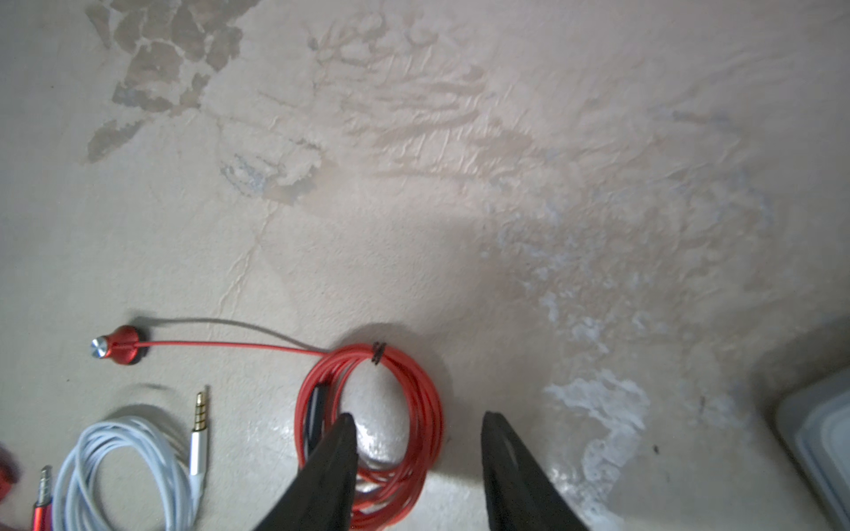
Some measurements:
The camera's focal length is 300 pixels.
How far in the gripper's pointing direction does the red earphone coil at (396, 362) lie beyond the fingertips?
0.020m.

